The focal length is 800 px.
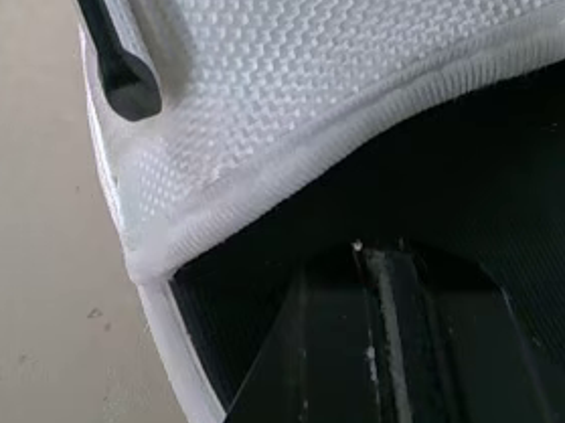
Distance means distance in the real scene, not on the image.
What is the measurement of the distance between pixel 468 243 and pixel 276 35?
0.121 ft

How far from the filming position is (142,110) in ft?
0.280

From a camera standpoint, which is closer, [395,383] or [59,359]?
[395,383]

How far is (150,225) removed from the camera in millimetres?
89

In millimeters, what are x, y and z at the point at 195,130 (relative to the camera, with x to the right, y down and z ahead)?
(-9, -9, 86)

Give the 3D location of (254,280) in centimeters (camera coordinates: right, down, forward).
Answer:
(-0.3, 0.8, 9.8)

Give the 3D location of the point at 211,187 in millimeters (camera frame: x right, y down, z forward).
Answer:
(-7, -3, 84)

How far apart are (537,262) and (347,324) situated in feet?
0.129

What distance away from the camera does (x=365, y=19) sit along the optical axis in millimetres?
83

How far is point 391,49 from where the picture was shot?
82mm

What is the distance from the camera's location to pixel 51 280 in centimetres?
13.3

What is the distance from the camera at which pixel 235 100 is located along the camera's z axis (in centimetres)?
8.5

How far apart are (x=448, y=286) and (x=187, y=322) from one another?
3.3 centimetres

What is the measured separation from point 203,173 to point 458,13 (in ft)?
0.106

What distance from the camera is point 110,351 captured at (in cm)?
12.8

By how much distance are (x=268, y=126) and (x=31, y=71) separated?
8.5 cm

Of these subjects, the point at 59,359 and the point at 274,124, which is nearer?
the point at 274,124

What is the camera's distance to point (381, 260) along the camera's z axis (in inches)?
3.28

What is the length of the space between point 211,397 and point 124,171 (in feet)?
0.092

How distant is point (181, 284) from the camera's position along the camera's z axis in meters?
0.096
